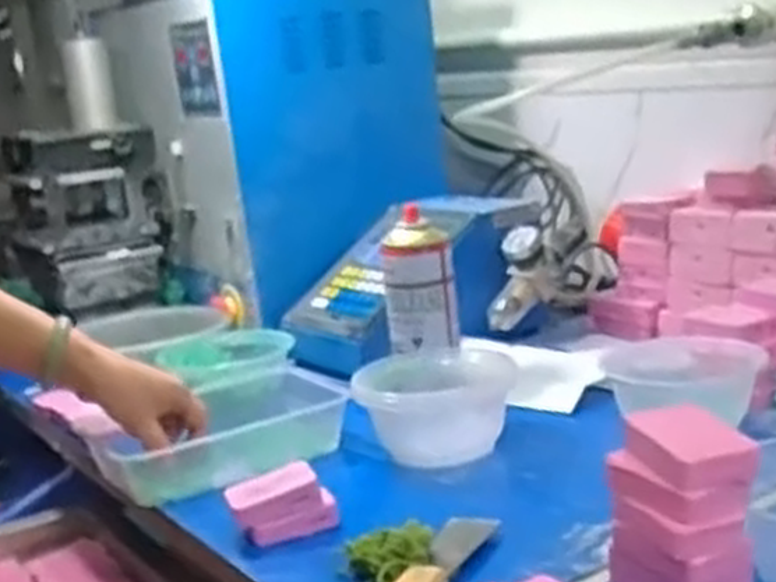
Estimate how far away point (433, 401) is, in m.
0.909
